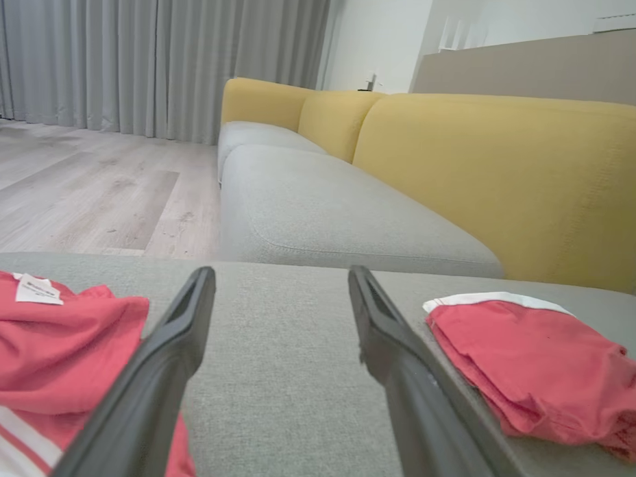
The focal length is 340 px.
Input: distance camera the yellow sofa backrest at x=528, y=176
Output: About 0.772 m
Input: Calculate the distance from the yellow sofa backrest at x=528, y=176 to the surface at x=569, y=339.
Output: About 0.571 m
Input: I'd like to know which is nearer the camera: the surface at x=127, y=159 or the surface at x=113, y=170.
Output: The surface at x=113, y=170
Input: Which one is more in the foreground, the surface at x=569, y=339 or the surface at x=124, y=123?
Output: The surface at x=569, y=339
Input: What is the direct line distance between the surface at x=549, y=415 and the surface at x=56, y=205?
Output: About 1.688 m
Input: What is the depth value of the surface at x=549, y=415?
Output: About 0.204 m
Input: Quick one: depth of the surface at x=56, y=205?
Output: About 1.309 m
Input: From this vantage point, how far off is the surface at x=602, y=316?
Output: About 0.457 m
